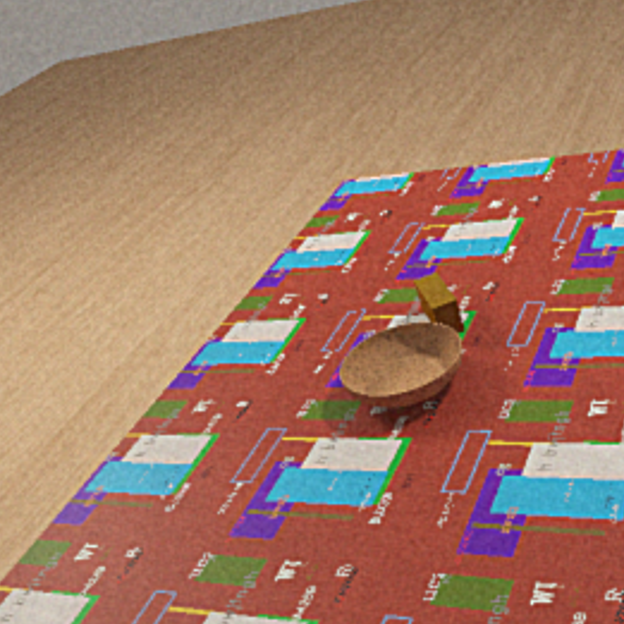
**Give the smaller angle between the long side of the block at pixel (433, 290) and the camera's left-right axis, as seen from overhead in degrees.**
79

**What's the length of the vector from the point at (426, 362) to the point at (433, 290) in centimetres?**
8.5

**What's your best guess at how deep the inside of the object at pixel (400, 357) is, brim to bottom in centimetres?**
2.6

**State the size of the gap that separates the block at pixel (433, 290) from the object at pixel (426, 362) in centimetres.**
1.4

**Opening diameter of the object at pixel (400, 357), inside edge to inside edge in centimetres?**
11.4

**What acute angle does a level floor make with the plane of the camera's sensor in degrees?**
63

